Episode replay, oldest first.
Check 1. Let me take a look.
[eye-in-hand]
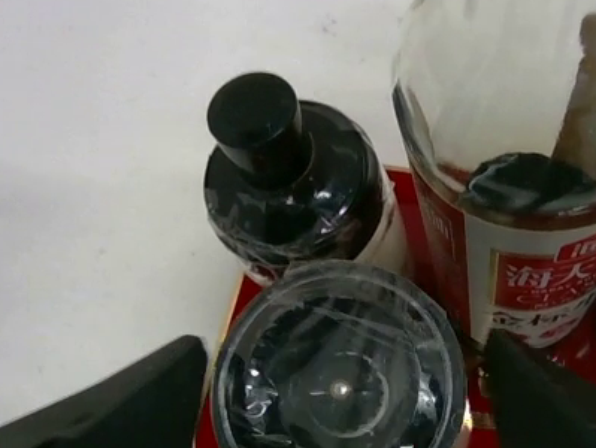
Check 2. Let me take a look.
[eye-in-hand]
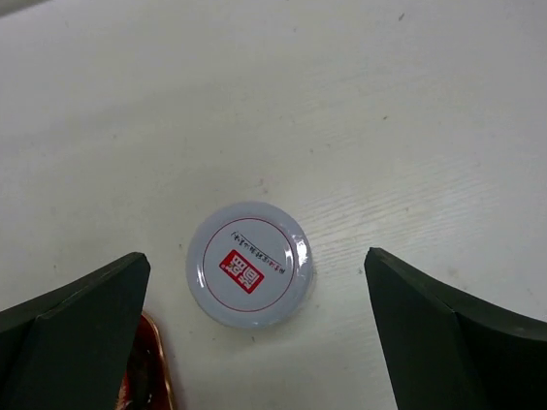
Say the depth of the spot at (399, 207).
about 27.5 centimetres
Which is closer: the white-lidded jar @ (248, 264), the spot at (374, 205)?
the white-lidded jar @ (248, 264)
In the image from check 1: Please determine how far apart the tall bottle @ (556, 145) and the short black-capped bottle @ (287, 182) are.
about 8.5 centimetres
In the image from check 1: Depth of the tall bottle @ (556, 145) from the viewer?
about 10.8 centimetres
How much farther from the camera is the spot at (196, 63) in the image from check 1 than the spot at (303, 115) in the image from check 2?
6.9 centimetres
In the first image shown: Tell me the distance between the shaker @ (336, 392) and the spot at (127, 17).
about 34.0 centimetres
